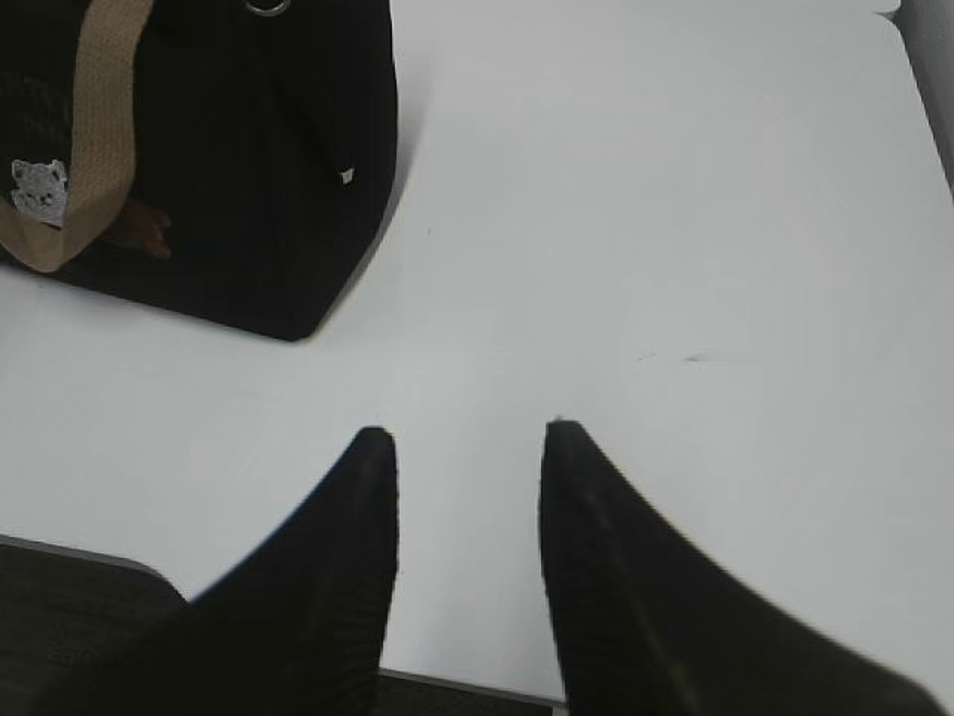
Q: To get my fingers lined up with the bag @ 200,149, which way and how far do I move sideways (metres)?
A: left: 0.114 metres
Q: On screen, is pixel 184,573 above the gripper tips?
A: no
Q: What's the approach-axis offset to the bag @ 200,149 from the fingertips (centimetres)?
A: 22.8 centimetres
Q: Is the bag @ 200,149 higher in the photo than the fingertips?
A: yes
